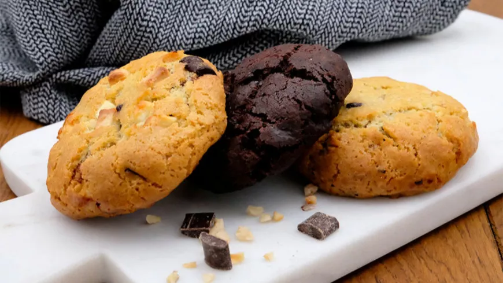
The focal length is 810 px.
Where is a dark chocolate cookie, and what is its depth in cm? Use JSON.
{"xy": [274, 113], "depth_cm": 30.5}
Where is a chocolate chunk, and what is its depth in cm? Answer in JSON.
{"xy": [319, 225], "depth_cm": 30.0}
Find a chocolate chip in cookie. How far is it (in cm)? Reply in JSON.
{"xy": [197, 66], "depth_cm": 31.5}
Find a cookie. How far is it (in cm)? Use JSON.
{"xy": [391, 142], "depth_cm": 31.6}
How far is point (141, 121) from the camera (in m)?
0.30
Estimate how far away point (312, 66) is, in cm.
31.5
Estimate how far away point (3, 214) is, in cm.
31.9
